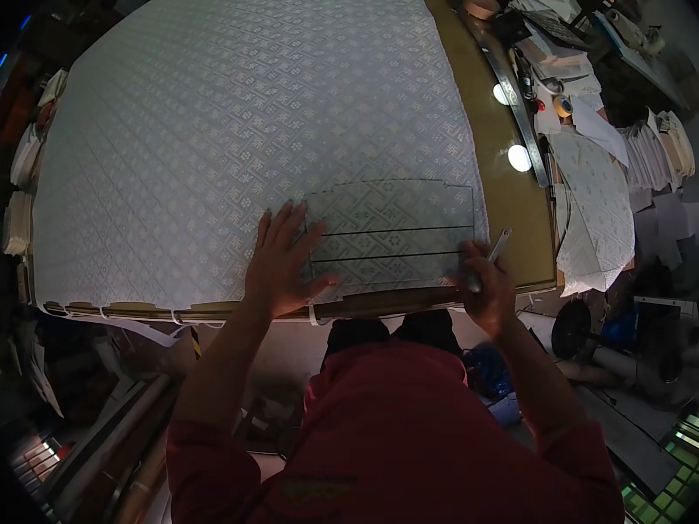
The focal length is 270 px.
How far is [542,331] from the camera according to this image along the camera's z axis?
1267 millimetres

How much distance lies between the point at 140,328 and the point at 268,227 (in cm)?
130.1

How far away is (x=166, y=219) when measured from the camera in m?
0.42

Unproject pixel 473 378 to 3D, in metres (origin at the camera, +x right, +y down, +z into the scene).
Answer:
(0.619, 0.597, 1.164)

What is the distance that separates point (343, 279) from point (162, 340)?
4.650 ft

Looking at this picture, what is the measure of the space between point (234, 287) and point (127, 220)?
12.51 inches

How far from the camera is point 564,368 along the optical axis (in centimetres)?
114.9

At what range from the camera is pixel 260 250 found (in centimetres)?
38.2

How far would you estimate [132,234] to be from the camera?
42.6 centimetres

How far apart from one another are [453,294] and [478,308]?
1.99 inches

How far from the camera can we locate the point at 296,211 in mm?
403

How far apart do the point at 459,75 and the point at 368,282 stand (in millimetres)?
477

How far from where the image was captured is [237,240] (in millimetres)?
415

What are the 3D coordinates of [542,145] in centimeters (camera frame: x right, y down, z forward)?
(38.8, -23.5, 40.1)

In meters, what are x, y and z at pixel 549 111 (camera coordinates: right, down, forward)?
(0.433, -0.329, 0.392)

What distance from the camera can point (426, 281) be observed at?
40.0cm

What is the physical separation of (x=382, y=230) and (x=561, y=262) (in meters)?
0.37

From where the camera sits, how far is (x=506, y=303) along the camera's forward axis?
329 millimetres
